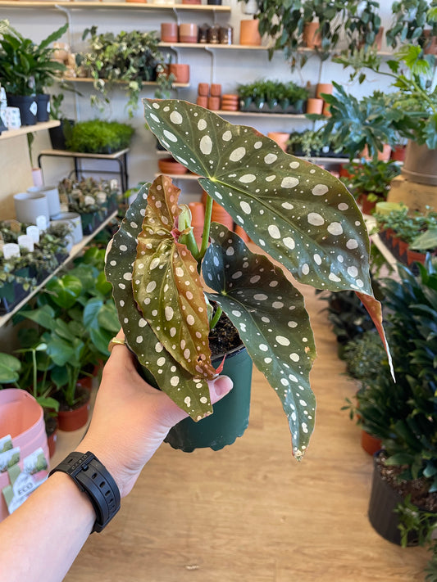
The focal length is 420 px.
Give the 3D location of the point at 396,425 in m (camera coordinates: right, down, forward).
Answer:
(0.59, 0.45, 1.41)

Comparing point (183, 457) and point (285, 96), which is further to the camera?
point (285, 96)

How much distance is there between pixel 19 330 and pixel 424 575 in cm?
197

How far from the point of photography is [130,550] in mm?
1538

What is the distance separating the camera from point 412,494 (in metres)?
1.53

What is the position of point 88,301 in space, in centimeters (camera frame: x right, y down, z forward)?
(-58, 5, 189)

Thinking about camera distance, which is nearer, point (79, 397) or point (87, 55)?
point (79, 397)

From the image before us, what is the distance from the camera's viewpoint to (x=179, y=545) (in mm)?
1562

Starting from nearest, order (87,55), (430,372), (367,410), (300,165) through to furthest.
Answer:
(300,165), (430,372), (367,410), (87,55)

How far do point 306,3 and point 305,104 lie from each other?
90 centimetres

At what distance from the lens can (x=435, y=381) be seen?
1.35m

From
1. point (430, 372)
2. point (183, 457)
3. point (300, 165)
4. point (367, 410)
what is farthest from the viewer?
point (183, 457)

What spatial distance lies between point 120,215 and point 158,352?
310 centimetres

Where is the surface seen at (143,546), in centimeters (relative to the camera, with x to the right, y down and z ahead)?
(-27, 94, 155)

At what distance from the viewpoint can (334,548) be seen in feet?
5.14

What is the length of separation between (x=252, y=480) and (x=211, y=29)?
12.4 feet

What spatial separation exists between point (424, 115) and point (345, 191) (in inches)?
58.3

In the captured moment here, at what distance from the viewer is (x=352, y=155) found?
6.73ft

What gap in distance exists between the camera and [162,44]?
12.7 feet

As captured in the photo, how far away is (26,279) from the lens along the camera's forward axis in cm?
169

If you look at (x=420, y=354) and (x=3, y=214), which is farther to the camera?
(x=3, y=214)

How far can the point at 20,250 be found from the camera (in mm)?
1770

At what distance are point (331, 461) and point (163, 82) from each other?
3.36 m
